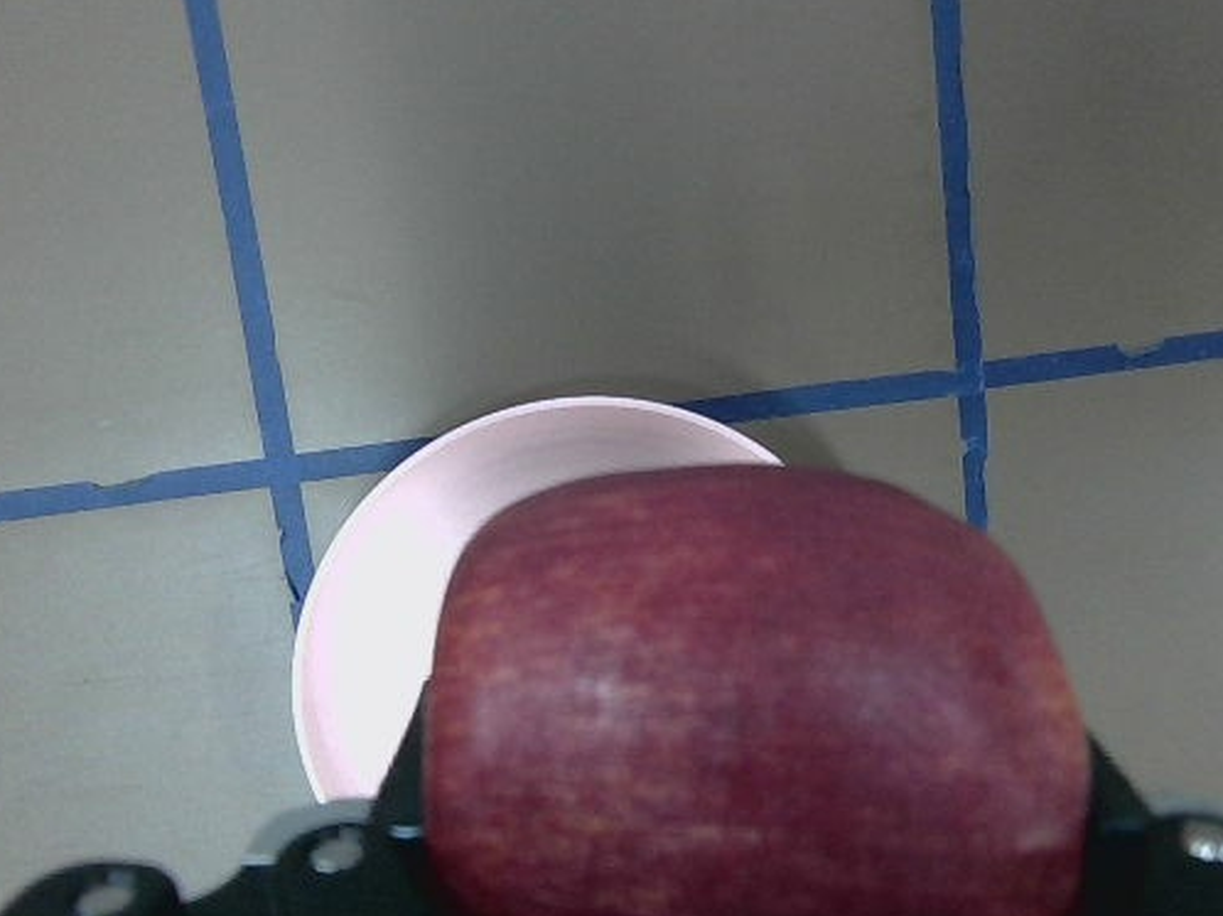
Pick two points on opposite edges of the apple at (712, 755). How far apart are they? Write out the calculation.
Physical size ≈ 6.8 cm
Edges: (426, 755), (1086, 755)
Size in pixels = 1086 - 426 = 660 px
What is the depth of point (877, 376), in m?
0.40
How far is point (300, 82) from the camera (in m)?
0.37
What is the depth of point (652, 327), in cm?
39.5
